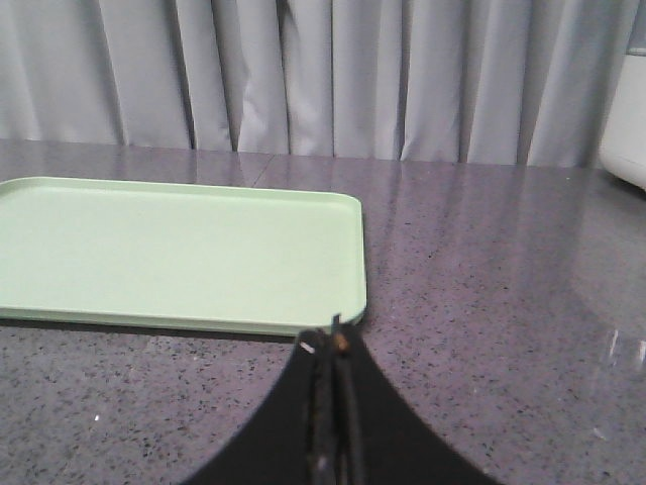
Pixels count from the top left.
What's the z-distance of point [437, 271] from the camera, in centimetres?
39.8 centimetres
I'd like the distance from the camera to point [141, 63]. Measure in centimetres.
72.7 centimetres
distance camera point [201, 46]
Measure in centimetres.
71.9 centimetres
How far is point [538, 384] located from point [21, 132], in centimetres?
81.4 centimetres
